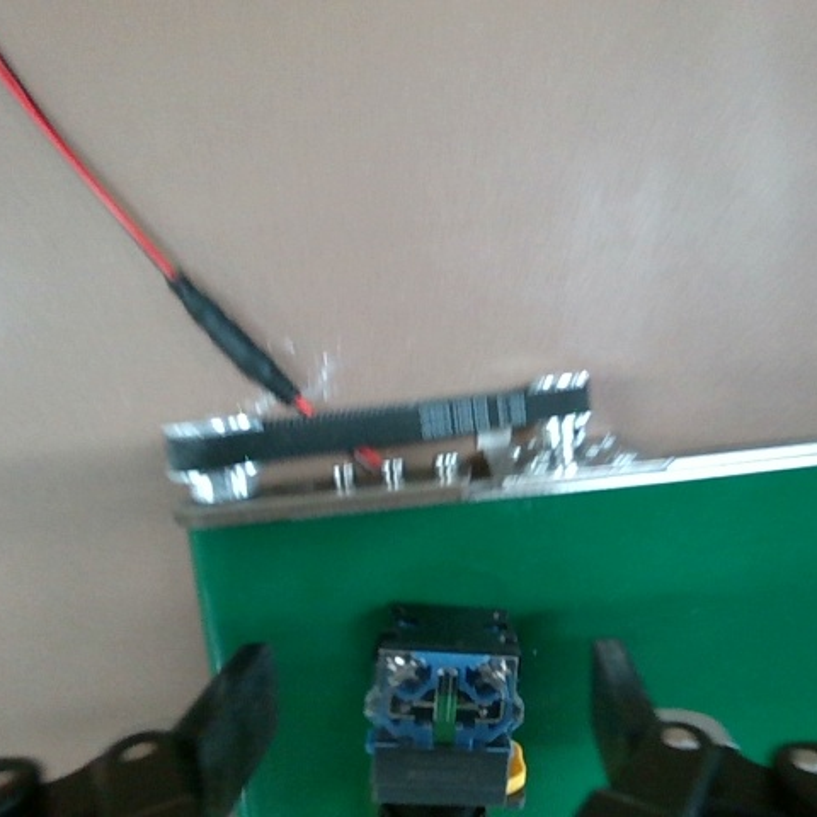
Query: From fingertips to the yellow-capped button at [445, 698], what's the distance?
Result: That's about 0.8 cm.
